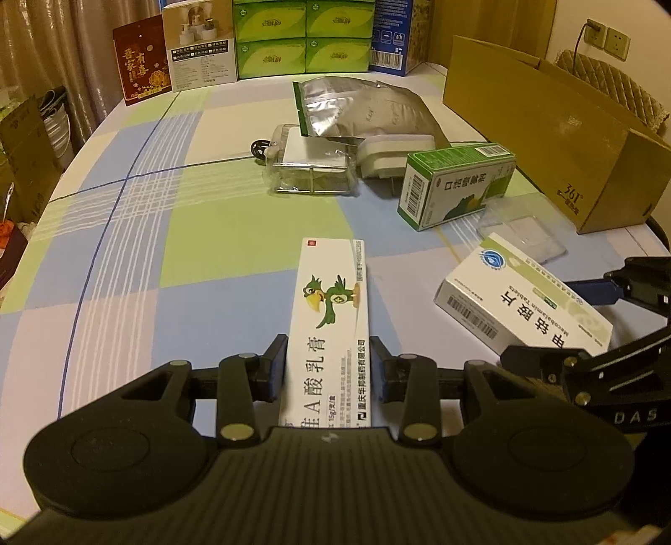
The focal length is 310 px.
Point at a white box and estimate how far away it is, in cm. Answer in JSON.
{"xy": [327, 375], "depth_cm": 13.8}
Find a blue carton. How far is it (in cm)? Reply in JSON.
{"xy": [401, 27], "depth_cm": 45.7}
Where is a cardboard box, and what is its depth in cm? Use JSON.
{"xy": [581, 148], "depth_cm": 21.2}
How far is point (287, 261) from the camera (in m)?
0.211
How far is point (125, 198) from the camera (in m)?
0.256
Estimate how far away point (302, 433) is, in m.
0.061
